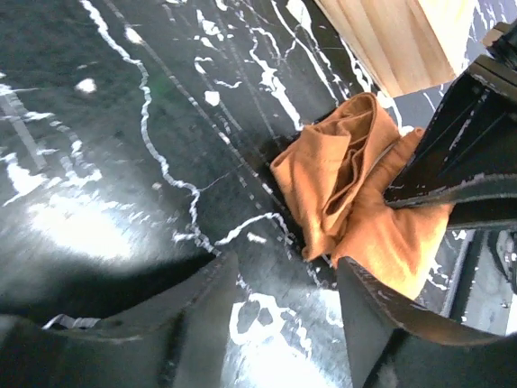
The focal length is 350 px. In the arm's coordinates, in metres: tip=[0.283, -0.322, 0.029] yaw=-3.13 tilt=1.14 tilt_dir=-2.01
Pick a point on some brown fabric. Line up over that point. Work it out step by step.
Brown fabric: pixel (343, 216)
Spot straight below the gripper: (255, 263)
Offset right in the image ≈ 0.041 m
Offset up in the image ≈ 0.025 m
Image right, in the arm's axes = (cos(yaw), sin(yaw)) = (cos(-3.13), sin(-3.13)) = (-1.000, -0.012)
Image up, in the arm's axes = (-sin(yaw), cos(yaw)) = (0.012, -1.000)
Move = offset right · image right + offset up · image up = 0.041 · (-1.000, -0.012) + 0.025 · (0.012, -1.000) = (-0.041, -0.025) m
New position = tip + move = (0.283, -0.322) + (-0.041, -0.025) = (0.242, -0.347) m
Length of the move = √((-0.041)² + (-0.025)²) = 0.048 m
Lined up before moving (within 0.02 m)? 0.048 ≥ 0.02, so no
